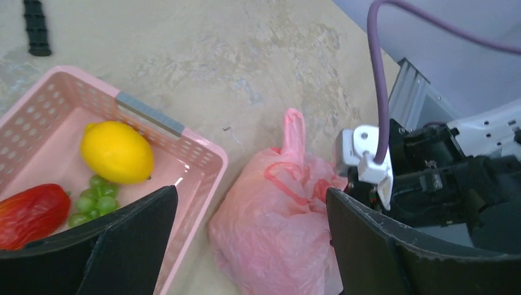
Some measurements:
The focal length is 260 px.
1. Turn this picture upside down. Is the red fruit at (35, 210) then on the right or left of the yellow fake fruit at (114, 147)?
Right.
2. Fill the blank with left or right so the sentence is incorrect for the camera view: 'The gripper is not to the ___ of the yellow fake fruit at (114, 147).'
Right.
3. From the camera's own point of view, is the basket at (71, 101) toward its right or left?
Left.
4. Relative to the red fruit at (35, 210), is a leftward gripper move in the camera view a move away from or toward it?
Toward.
